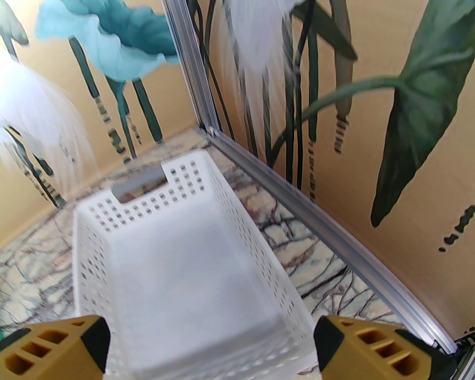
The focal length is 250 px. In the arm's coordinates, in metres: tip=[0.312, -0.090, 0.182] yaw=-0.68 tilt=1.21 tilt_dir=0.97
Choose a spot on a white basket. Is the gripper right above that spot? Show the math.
White basket: at (195, 298)
Spot straight below the gripper: (252, 348)
Offset right in the picture ≈ -0.066 m
Offset up in the picture ≈ 0.067 m
Picture right, in the arm's axes = (cos(yaw), sin(yaw)) = (cos(-0.68), sin(-0.68)) = (0.778, -0.629)
Picture up, in the arm's axes = (-sin(yaw), cos(yaw)) = (0.629, 0.778)
Move = offset right × picture right + offset up × picture up = -0.066 × (0.778, -0.629) + 0.067 × (0.629, 0.778) = (-0.009, 0.094) m
New position = tip + move = (0.312, -0.090) + (-0.009, 0.094) = (0.303, 0.004) m
Distance to move = √((-0.009)² + 0.094²) = 0.094 m
Lined up (within 0.02 m)? 0.094 ≥ 0.02, so no
